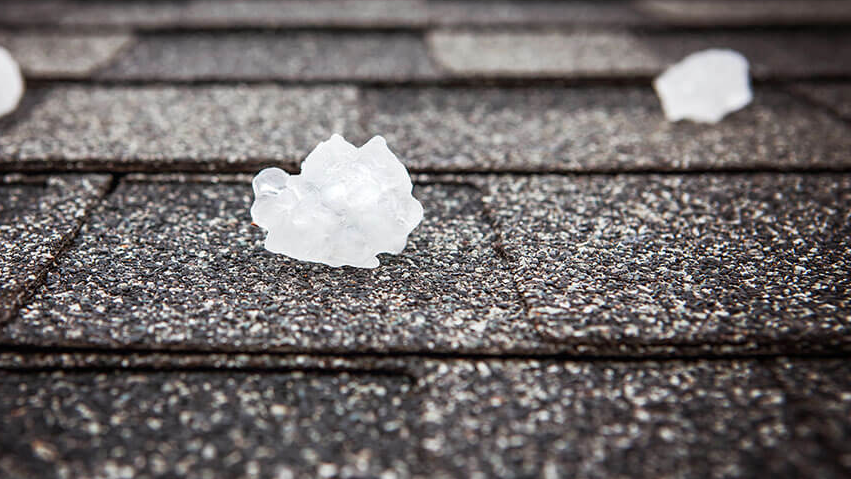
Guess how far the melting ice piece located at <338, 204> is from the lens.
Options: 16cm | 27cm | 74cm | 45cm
27cm
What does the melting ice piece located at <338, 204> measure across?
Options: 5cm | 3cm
5cm
